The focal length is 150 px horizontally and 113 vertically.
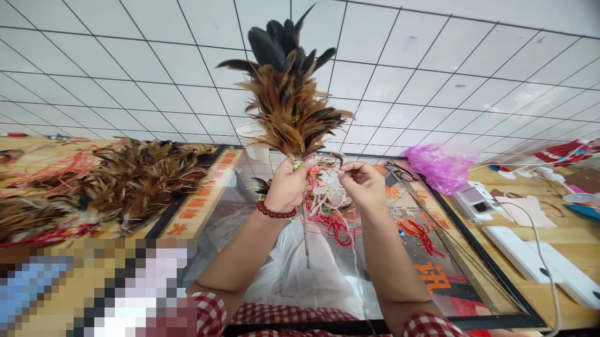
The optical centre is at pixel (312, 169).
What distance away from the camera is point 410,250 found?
1.197ft

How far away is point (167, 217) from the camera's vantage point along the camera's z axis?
0.366 metres

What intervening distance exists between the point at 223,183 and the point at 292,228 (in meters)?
0.300

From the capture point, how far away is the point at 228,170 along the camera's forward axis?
50.1 cm

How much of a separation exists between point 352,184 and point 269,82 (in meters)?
0.216

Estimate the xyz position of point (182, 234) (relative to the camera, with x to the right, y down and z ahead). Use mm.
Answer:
(-303, 201, 346)

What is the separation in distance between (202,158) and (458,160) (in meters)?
0.873

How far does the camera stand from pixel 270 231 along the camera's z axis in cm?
22.6

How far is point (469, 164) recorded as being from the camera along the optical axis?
1.630 ft

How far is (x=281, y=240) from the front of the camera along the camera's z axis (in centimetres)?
51.2

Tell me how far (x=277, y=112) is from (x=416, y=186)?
0.586 meters

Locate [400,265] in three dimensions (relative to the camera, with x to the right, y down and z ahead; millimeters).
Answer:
(141, 204, 239)

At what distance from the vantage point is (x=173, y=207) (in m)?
0.380

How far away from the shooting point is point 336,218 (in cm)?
38.7

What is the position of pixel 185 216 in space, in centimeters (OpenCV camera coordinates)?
(-32.4, 15.7, 37.8)

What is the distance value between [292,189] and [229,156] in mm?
448

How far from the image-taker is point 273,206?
21.1 cm

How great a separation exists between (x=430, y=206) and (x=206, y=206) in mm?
677
